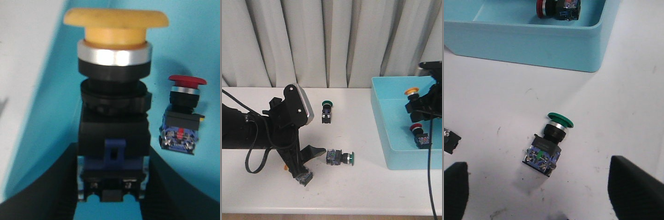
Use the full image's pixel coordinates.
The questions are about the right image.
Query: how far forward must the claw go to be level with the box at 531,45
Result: ~24.0 centimeters.
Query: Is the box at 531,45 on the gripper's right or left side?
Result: Left.
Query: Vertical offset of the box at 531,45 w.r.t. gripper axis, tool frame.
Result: Up: 3.2 centimeters.
